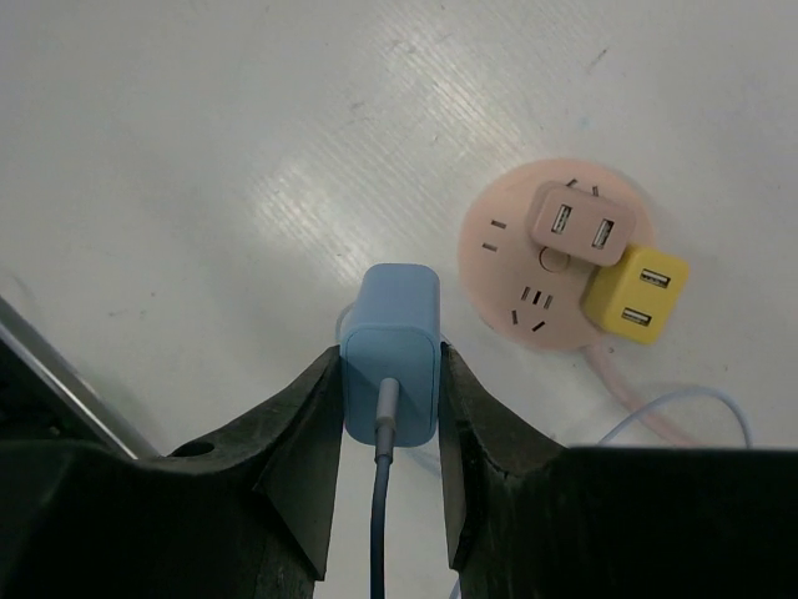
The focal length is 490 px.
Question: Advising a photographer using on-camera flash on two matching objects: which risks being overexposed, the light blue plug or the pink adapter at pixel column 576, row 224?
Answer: the light blue plug

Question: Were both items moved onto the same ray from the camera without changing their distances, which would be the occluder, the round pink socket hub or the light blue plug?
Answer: the light blue plug

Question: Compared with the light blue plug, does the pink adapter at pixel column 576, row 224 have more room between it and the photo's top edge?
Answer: no

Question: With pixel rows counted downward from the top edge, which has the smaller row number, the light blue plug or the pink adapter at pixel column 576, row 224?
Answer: the pink adapter

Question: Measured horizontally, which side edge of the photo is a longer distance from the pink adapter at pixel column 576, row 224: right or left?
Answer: left

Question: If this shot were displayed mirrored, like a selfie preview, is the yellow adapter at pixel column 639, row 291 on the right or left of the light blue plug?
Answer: left

